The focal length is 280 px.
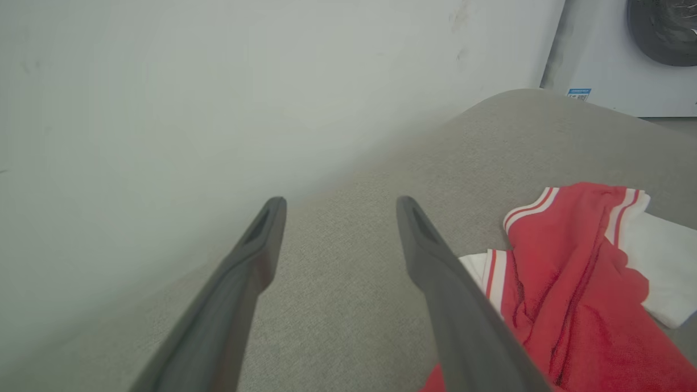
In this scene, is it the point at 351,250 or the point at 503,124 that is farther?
the point at 503,124

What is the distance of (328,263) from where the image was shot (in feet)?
1.06

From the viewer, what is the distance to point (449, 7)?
56.8 cm

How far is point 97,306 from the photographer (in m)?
0.48

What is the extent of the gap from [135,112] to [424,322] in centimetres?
44.2

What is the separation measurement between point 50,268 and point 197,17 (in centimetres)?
43.8

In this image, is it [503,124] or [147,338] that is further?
[503,124]

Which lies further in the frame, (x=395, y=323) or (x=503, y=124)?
(x=503, y=124)

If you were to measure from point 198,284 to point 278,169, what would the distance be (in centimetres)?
27.0

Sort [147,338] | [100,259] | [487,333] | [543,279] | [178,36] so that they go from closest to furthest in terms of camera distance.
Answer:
[487,333] → [543,279] → [147,338] → [178,36] → [100,259]

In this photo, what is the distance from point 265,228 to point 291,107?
1.450 ft

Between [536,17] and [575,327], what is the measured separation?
35.59 inches

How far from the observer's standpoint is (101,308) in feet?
1.58

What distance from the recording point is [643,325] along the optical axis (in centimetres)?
18.8

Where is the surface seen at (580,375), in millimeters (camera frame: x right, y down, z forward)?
(164, 127, 189)

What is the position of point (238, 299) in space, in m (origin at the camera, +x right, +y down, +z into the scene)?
(-0.027, 0.026, 0.069)

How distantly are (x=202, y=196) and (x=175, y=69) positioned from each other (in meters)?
0.21

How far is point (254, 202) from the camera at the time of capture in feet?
1.80

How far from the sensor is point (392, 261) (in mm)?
309

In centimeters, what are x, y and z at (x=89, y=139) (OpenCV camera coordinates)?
(-34.5, -7.5, 35.5)

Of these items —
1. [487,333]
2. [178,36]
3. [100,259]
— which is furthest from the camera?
[100,259]

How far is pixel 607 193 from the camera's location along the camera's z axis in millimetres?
309

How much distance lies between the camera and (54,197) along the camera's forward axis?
0.37m
